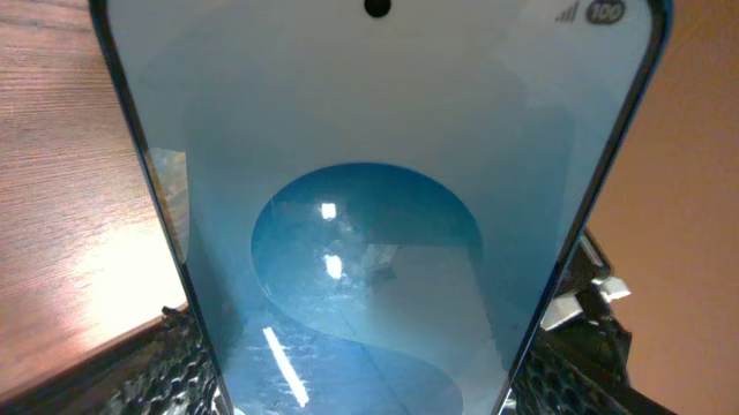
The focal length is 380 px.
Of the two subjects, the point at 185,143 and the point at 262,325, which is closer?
the point at 185,143

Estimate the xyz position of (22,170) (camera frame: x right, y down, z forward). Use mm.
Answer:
(-174, -19, 185)

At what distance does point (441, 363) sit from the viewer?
8.9 cm

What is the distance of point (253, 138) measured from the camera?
0.203ft

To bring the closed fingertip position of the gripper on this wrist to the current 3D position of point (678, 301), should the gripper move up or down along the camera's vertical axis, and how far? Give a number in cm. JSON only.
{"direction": "down", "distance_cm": 14.4}

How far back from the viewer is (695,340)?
705 millimetres

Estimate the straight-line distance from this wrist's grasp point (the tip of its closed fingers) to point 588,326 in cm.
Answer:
26.3

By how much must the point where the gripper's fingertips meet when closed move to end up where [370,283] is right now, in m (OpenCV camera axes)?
(0.001, -0.018, -0.018)

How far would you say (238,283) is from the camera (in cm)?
7.8

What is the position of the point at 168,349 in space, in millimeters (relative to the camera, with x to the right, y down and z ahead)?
(-41, 29, 75)

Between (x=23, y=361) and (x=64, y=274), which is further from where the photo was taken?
(x=23, y=361)

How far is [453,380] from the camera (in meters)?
0.092

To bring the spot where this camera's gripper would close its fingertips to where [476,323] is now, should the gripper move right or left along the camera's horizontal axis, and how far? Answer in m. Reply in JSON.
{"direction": "right", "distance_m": 0.024}

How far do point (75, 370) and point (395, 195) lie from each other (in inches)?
16.52

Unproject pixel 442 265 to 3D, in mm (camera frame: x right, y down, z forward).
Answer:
(14, 11, 74)

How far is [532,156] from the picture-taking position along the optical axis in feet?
0.202

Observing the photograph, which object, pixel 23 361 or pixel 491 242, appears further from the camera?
pixel 23 361

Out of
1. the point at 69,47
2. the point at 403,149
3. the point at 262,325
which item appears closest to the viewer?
the point at 403,149

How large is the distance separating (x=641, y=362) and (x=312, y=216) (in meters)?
0.962

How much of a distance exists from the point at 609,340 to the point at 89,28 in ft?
1.229

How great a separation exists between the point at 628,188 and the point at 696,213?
0.111 meters

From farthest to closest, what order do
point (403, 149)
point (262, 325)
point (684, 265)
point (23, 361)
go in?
point (684, 265)
point (23, 361)
point (262, 325)
point (403, 149)

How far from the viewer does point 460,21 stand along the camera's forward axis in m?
0.052

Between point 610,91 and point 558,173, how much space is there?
0.014m

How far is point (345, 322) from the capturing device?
83mm

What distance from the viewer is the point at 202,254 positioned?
74 mm

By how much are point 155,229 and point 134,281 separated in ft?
0.203
